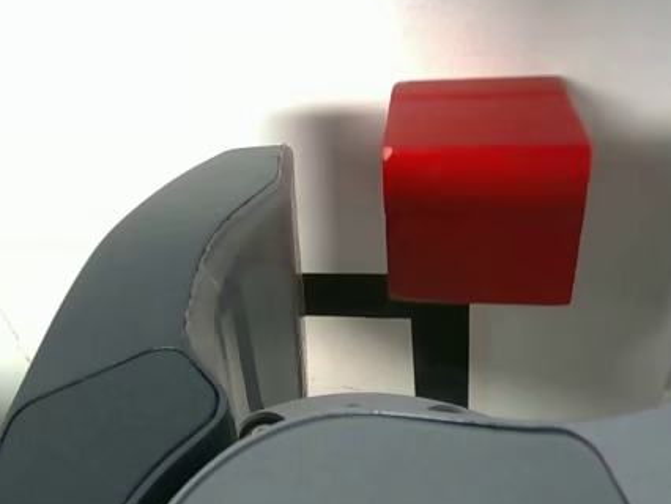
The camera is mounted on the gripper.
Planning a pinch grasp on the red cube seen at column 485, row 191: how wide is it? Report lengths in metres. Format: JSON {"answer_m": 0.040}
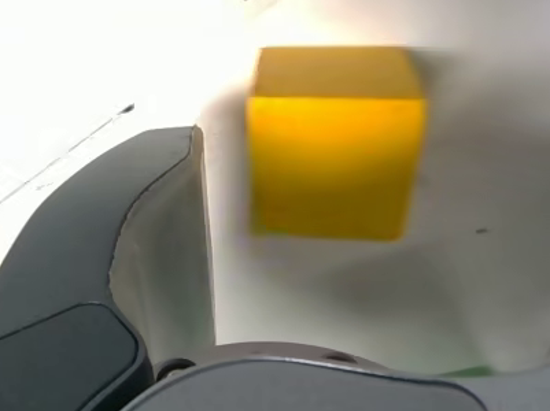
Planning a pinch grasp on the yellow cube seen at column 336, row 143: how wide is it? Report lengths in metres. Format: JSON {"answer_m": 0.041}
